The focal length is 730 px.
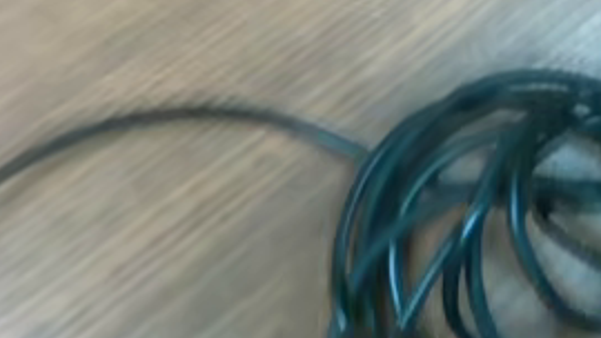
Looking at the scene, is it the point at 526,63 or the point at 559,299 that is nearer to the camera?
the point at 559,299

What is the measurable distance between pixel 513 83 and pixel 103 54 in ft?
0.366

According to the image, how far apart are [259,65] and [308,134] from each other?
24 mm

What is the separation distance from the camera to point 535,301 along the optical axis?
178 millimetres

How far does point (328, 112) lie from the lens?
0.194 m

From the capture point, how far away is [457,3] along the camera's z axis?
20.7 cm

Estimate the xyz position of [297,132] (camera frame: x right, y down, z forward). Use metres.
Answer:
(0.000, -0.010, 0.192)

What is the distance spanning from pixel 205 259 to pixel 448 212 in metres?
0.061

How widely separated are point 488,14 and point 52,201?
0.128m

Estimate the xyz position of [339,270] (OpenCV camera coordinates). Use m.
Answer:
(0.010, 0.024, 0.177)

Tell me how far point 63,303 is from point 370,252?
0.235ft

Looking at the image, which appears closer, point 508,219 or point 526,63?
point 508,219

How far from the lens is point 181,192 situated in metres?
0.186

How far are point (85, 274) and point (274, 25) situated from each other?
0.081 meters

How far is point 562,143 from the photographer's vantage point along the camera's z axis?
188 mm

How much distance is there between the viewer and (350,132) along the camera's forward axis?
0.632 ft

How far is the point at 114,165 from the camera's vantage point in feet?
0.619

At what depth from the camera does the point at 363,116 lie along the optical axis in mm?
194

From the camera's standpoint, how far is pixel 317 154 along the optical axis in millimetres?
190

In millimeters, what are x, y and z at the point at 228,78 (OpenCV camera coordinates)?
(-19, -25, 197)
